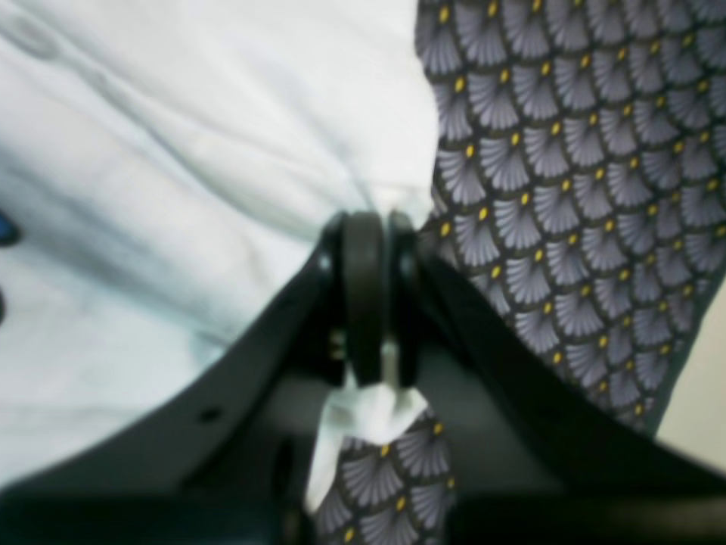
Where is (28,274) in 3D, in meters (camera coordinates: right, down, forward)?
(-0.102, 0.001, 0.131)

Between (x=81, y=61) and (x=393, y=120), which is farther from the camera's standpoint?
(x=393, y=120)

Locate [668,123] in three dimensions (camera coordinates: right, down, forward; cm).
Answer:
(17.6, -8.6, 22.8)

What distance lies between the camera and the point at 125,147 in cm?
13.1

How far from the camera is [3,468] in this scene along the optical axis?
0.13 m

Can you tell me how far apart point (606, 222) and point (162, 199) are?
0.699 feet

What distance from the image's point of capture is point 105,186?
12.7 cm

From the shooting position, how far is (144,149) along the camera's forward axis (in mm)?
133

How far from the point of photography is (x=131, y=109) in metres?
0.13

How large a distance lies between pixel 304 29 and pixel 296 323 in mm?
116

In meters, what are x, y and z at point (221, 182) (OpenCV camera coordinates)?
(-0.046, -0.030, 0.139)

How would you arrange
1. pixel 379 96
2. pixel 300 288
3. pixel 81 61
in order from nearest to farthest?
pixel 300 288
pixel 81 61
pixel 379 96

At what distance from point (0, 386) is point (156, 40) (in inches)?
4.59

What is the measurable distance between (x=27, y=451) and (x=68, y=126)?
0.325 feet

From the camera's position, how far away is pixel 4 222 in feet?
0.42

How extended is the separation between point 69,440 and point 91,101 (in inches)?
4.11

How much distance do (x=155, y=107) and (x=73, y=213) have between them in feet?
0.13

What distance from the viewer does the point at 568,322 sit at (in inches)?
8.50

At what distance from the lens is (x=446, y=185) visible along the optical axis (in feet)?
0.60

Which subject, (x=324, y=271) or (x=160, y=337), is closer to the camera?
(x=324, y=271)

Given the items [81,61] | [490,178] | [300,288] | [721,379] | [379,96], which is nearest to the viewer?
[300,288]

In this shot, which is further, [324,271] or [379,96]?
[379,96]

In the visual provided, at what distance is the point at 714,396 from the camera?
0.891 feet
